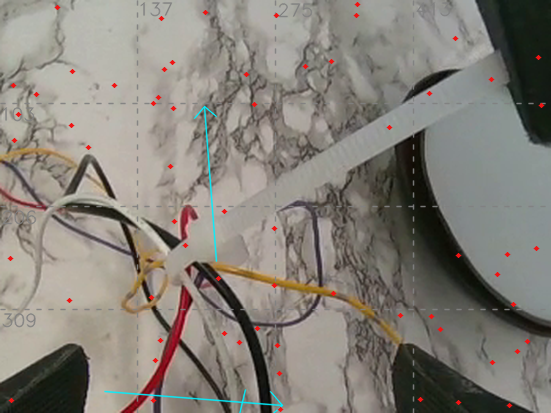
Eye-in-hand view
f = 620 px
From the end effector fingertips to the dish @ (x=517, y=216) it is 13.4 inches.
